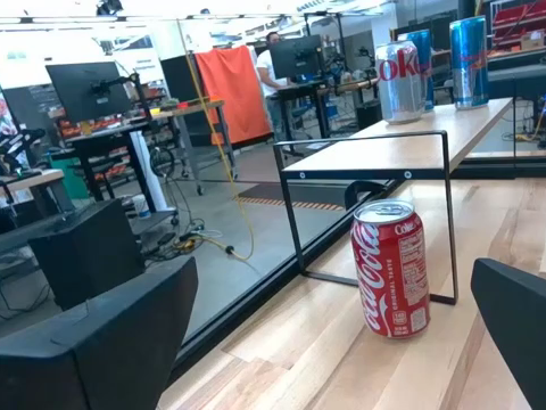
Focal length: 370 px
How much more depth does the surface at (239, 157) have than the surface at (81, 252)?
377.0 cm

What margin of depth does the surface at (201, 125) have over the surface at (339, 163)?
508.3 cm

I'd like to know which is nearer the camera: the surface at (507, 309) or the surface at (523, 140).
the surface at (507, 309)

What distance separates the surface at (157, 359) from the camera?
8.5 cm

